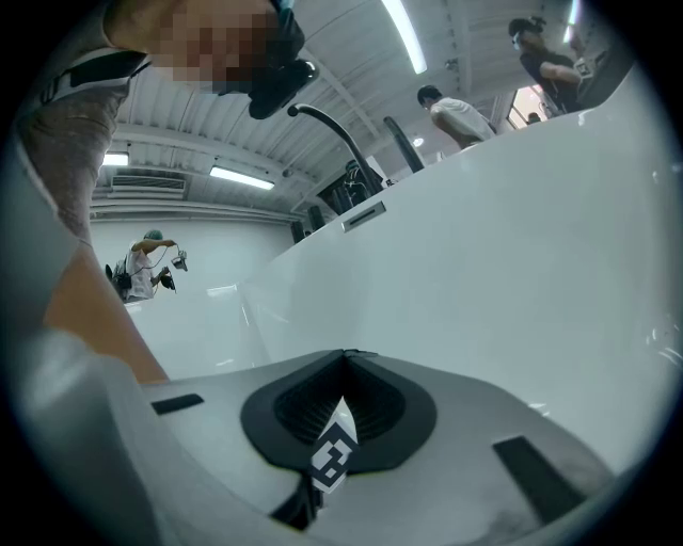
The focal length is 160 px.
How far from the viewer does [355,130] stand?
7.630ft

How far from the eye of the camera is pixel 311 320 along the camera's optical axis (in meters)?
0.450

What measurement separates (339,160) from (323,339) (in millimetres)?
3440

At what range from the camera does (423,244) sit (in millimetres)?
271

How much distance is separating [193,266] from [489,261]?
3645 millimetres

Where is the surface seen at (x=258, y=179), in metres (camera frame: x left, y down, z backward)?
(1.421, -1.526, -2.339)

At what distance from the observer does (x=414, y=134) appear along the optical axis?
235.3cm

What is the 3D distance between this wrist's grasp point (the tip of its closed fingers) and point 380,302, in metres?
0.237

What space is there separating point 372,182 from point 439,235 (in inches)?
7.66

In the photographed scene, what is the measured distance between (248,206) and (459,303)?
428.1cm

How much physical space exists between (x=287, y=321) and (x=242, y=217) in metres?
3.648

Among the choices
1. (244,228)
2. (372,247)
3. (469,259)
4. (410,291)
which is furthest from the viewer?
(244,228)

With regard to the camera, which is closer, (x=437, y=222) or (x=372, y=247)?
(x=437, y=222)

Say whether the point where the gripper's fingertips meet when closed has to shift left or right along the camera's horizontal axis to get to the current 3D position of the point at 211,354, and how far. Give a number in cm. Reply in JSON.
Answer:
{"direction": "left", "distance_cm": 57.2}

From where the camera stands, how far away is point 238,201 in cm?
304.5

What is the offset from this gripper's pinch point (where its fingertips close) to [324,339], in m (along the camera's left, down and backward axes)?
(0.041, 0.145, -0.316)

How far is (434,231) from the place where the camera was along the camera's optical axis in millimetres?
258

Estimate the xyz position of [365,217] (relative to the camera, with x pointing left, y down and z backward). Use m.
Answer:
(-0.051, -0.113, -0.334)

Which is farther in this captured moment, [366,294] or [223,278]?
[223,278]

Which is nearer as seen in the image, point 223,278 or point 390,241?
point 390,241

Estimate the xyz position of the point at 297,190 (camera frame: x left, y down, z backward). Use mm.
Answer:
(1076, -1887, -3530)

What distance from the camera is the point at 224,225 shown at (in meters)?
2.957

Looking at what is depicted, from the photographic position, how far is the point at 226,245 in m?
2.912

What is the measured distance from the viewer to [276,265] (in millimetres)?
538

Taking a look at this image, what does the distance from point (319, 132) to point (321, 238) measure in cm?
284.1

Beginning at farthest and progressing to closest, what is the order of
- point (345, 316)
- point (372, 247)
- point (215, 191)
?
1. point (215, 191)
2. point (345, 316)
3. point (372, 247)

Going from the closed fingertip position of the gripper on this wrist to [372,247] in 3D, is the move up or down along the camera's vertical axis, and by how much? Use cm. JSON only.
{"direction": "up", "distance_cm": 9.7}
